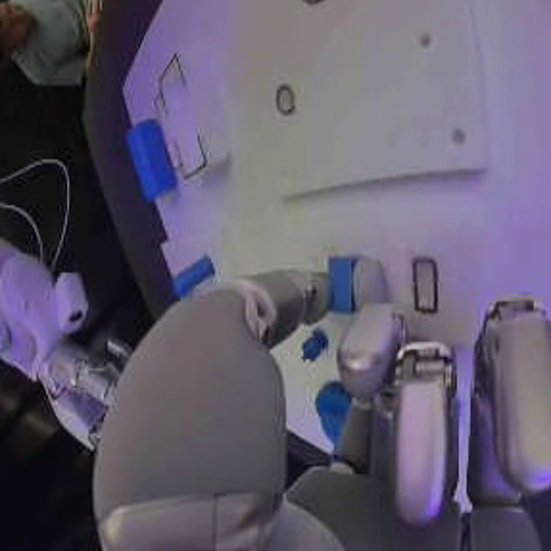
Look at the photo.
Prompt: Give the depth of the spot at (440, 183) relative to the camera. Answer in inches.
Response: Around 3.7 inches.

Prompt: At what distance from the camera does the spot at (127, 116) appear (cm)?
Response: The depth is 28.5 centimetres.

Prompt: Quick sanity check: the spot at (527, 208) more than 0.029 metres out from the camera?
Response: Yes

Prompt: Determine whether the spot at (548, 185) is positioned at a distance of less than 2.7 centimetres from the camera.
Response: No

